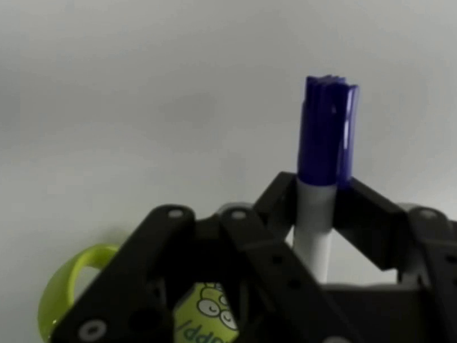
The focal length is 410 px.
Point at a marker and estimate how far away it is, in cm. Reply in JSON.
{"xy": [330, 95], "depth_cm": 13.7}
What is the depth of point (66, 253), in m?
0.239
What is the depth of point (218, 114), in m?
0.216
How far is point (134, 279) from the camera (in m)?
0.095
